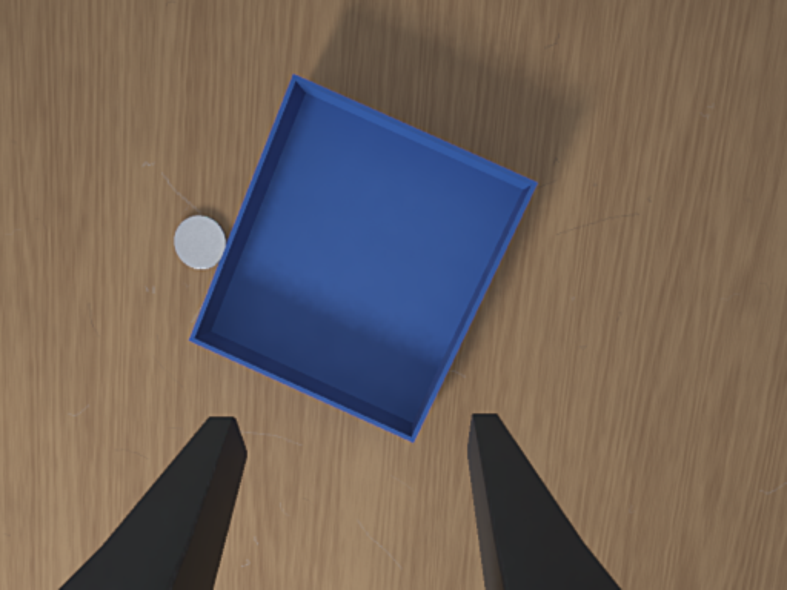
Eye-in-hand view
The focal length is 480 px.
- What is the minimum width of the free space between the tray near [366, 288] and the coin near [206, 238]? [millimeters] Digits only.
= 5
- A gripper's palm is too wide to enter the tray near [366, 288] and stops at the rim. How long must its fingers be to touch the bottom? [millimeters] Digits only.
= 14
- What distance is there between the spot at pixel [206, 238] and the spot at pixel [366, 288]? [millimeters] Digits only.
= 65
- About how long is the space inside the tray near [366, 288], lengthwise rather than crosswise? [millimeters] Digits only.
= 99
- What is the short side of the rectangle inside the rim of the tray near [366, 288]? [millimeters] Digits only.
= 88
